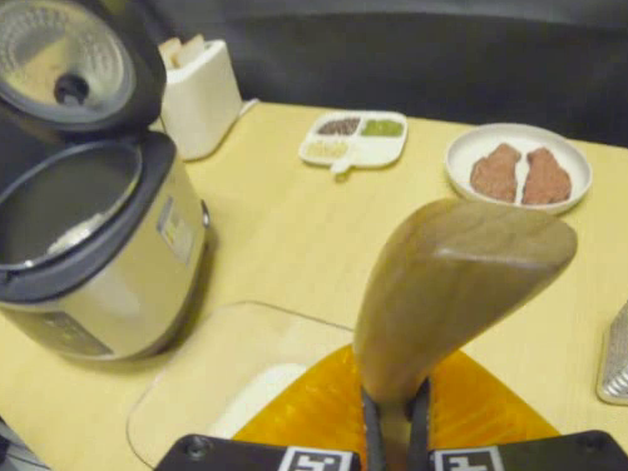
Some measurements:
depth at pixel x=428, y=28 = 587 mm
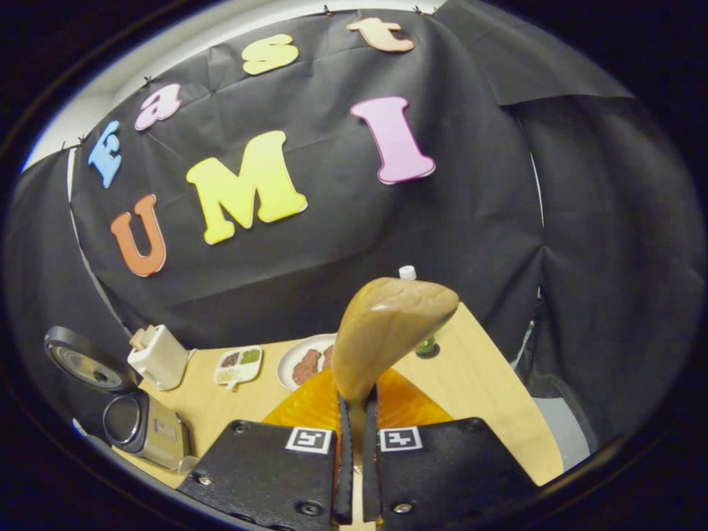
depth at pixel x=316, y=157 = 581 mm
